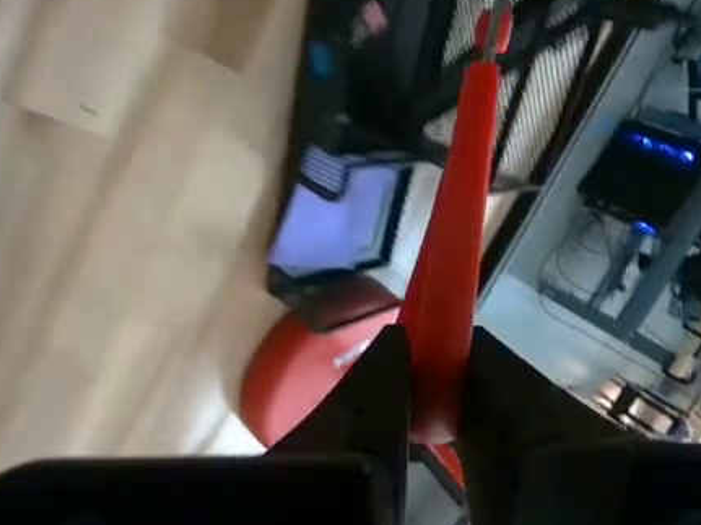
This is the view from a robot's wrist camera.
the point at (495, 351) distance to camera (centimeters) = 8.8
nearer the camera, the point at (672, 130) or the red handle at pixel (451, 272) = red handle at pixel (451, 272)
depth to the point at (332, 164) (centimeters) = 30.2
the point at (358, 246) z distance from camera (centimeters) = 36.3
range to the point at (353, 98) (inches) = 11.1
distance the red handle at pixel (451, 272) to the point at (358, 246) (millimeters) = 271
